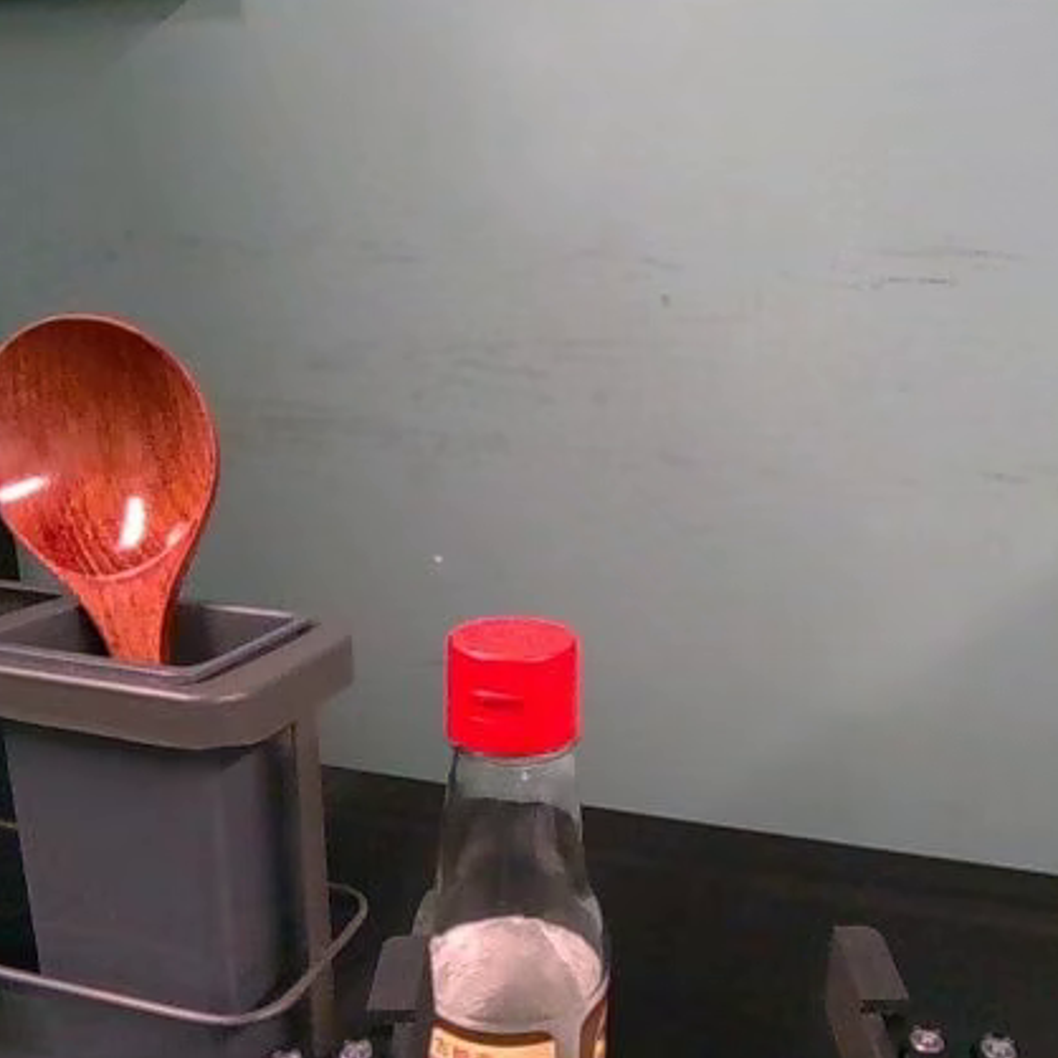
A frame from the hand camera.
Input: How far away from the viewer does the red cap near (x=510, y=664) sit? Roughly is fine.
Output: Along the camera's viewing axis, the red cap near (x=510, y=664) is 20cm out.
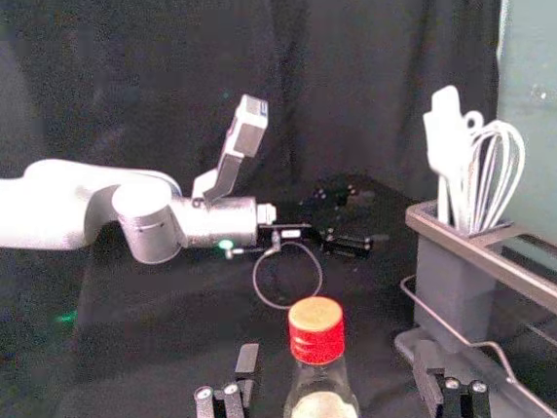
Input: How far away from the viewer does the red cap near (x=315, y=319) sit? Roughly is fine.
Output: Along the camera's viewing axis, the red cap near (x=315, y=319) is 20cm out.
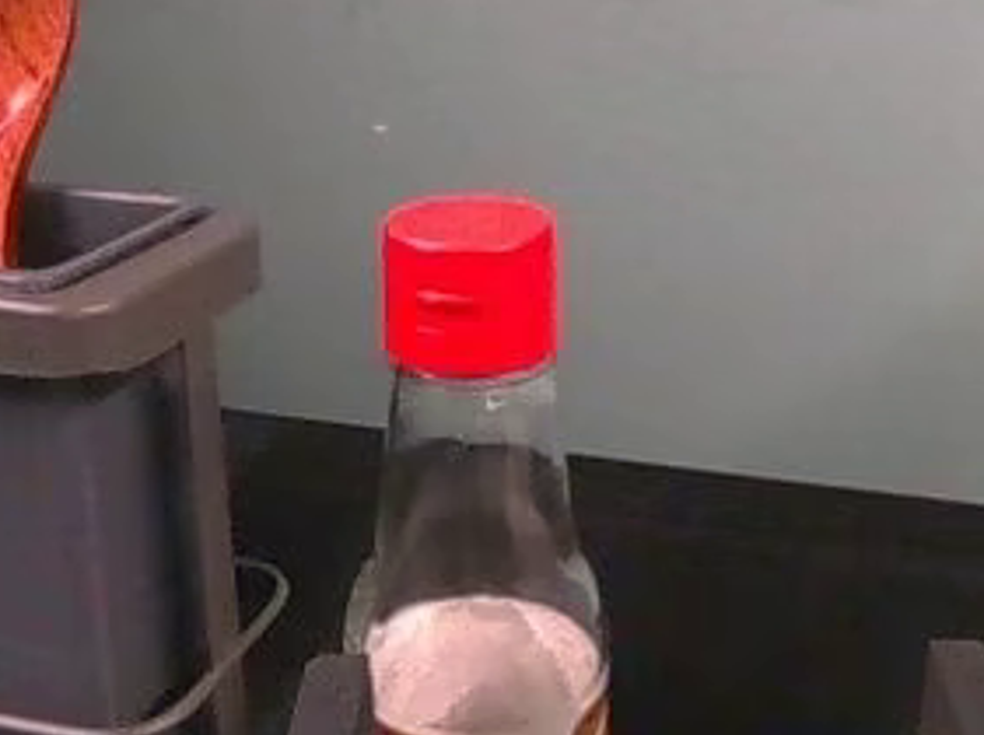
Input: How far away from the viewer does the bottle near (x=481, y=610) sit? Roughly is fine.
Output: Along the camera's viewing axis, the bottle near (x=481, y=610) is 24cm out.
